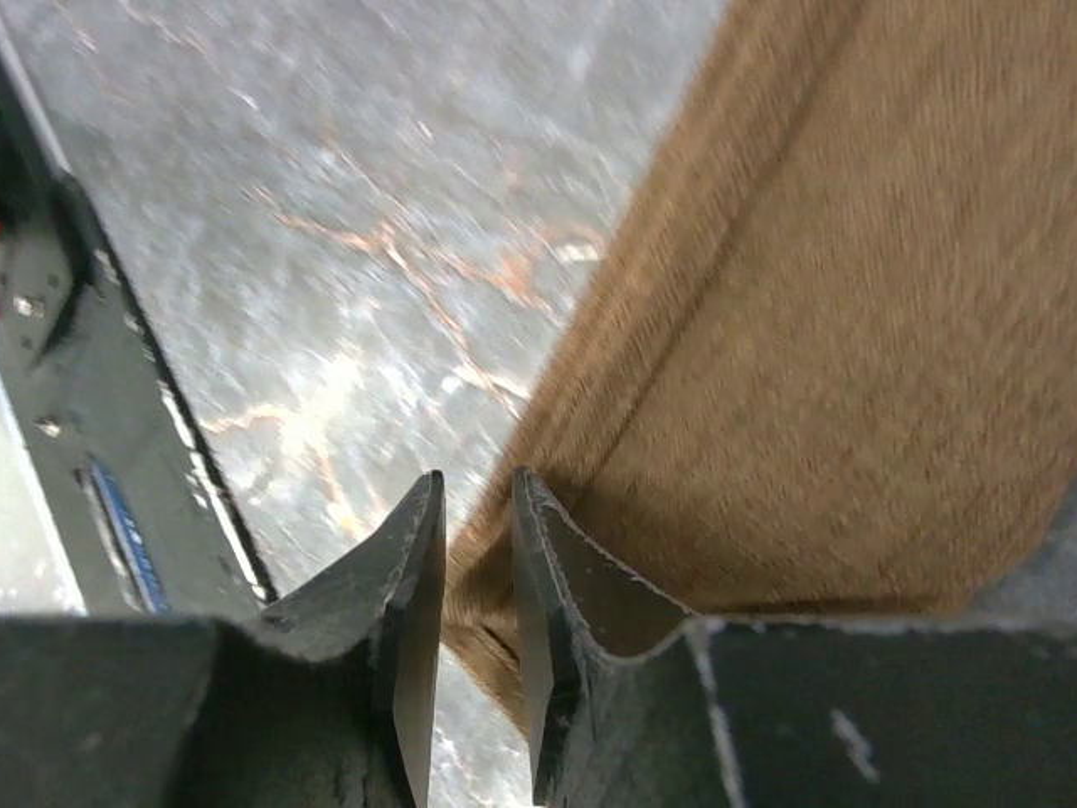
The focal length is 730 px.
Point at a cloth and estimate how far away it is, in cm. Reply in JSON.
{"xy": [892, 302], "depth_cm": 12.2}
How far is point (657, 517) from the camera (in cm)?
15.1
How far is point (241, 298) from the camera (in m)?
0.244
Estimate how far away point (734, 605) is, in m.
0.144
